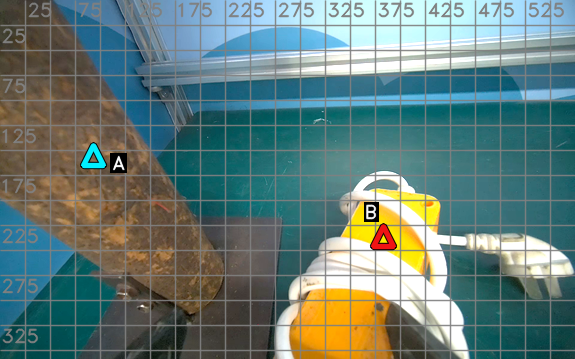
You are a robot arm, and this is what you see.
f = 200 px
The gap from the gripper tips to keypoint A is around 98 mm.
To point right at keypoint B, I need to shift 54 mm to the right and 18 mm up.
